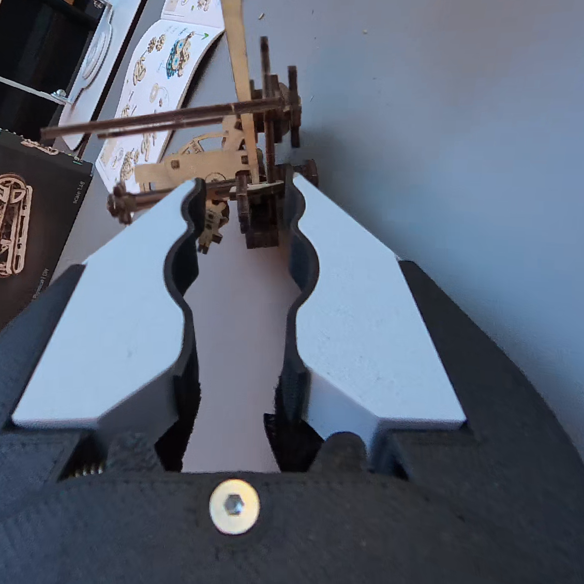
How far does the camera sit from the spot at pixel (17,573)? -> 1.9 in
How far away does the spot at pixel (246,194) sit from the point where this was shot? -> 5.4 in
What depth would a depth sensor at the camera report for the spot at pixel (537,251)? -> 4.3 in
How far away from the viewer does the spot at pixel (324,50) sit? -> 6.8 in
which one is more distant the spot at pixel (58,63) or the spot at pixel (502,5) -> the spot at pixel (58,63)
